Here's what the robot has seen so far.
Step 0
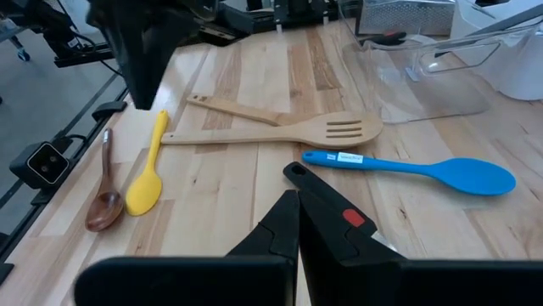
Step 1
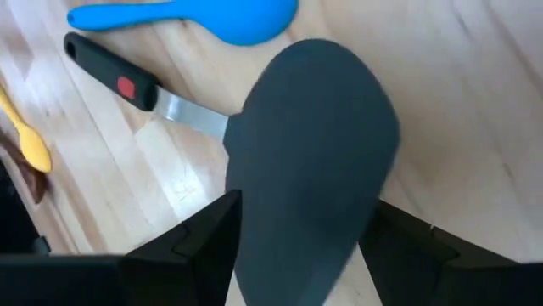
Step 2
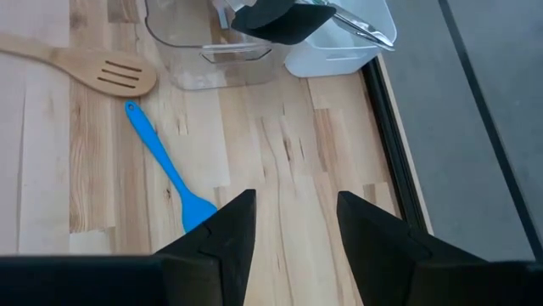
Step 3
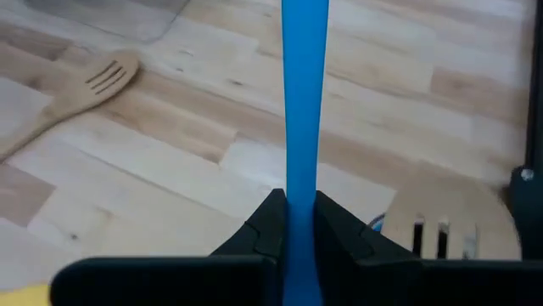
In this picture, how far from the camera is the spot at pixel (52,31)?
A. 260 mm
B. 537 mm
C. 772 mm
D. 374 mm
D.
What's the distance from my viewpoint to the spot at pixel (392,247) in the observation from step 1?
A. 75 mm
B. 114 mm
A.
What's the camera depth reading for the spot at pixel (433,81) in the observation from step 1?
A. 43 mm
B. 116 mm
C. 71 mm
B.
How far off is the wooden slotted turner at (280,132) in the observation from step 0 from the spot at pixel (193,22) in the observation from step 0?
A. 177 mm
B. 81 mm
A.
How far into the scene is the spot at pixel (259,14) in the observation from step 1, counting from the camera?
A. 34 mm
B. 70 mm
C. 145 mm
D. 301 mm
C.
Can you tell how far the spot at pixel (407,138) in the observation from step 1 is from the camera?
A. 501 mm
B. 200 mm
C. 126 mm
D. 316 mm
C.
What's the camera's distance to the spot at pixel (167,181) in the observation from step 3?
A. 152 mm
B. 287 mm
B.
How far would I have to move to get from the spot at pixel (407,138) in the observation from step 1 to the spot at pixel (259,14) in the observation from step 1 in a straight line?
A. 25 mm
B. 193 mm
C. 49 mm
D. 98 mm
D.
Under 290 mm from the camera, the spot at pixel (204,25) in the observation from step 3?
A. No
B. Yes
A.
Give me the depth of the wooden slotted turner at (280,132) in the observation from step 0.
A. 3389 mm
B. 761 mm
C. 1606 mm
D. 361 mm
D.
